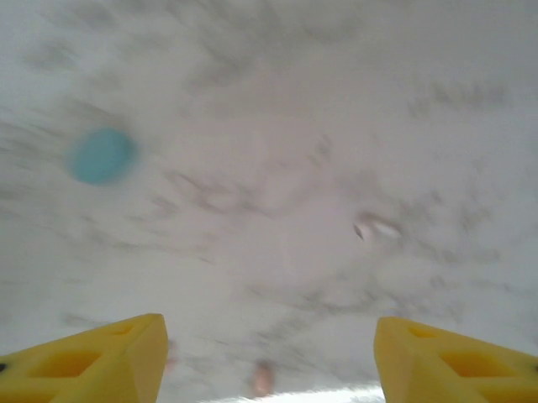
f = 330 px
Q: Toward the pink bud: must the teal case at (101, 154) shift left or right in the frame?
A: right
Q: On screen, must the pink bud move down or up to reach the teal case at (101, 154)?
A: up
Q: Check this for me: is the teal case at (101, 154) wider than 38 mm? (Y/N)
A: Y
